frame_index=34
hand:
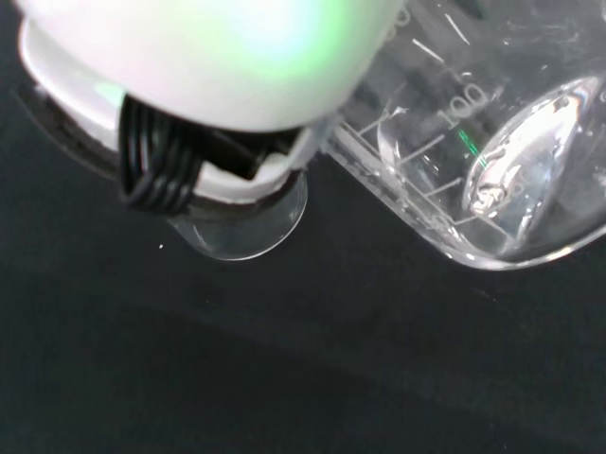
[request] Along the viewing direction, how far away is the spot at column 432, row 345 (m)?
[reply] 0.226 metres
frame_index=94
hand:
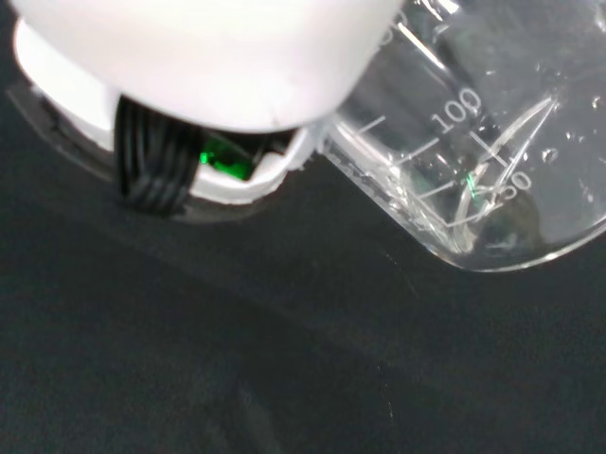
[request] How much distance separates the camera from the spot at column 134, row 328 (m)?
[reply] 0.239 metres
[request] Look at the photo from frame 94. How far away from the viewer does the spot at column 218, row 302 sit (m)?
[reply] 0.248 metres
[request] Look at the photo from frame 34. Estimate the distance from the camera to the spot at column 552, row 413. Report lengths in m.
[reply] 0.206 metres
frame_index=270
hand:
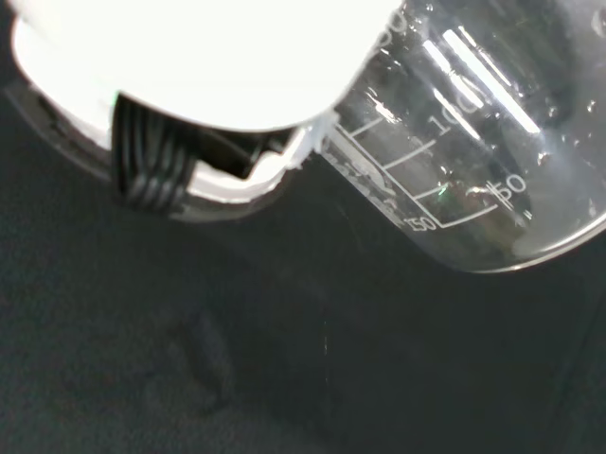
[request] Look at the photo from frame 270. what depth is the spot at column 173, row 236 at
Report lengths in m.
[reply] 0.264 metres
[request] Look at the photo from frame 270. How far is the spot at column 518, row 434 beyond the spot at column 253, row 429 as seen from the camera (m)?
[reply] 0.061 metres
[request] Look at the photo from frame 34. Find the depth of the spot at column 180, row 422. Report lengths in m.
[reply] 0.234 metres
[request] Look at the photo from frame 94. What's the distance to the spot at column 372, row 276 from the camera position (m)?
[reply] 0.265 metres
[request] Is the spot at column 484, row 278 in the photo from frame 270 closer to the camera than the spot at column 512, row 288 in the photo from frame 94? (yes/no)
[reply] No
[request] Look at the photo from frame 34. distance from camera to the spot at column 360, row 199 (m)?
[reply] 0.263 metres
